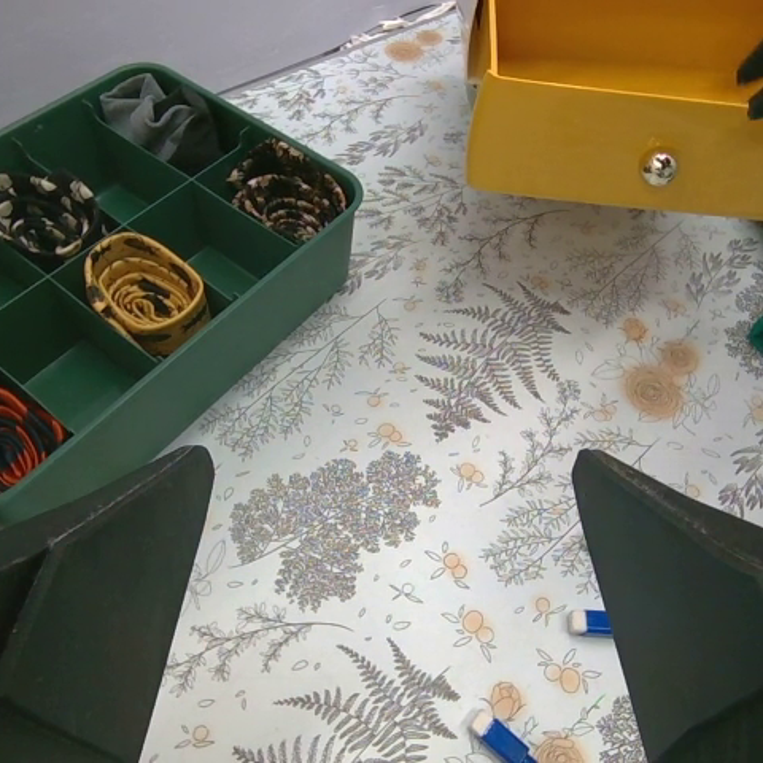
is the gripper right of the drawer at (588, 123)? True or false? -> False.
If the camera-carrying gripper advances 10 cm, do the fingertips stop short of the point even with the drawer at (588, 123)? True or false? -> True.
